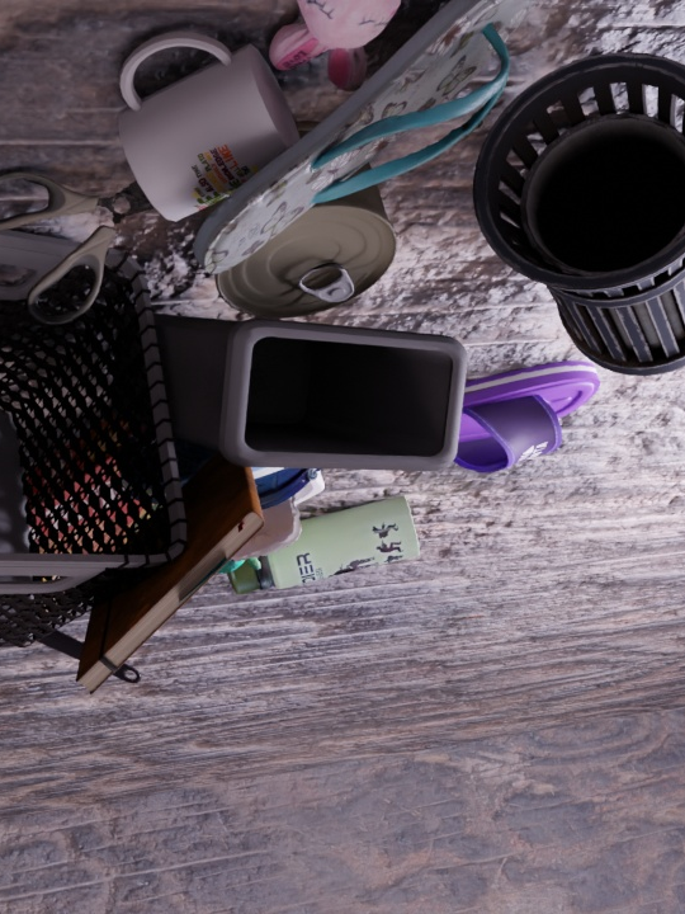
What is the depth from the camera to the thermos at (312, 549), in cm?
140.3
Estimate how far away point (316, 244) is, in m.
0.776
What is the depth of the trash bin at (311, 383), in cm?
88.3
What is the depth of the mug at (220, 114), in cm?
70.5
